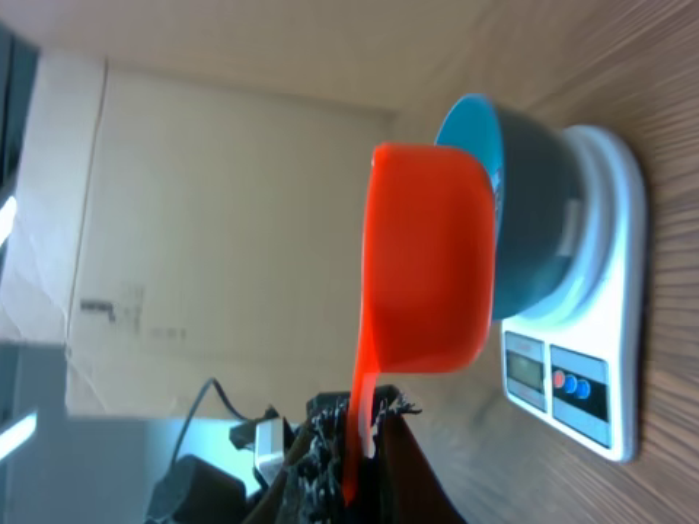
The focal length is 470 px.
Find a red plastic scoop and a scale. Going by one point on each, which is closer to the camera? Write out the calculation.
Red plastic scoop: at (428, 226), depth ~ 8.8 cm
Scale: at (571, 261), depth ~ 29.6 cm
Compare the depths: 8.8 < 29.6
Answer: red plastic scoop
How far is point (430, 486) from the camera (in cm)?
6.3
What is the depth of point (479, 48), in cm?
60.2
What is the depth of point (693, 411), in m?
0.248
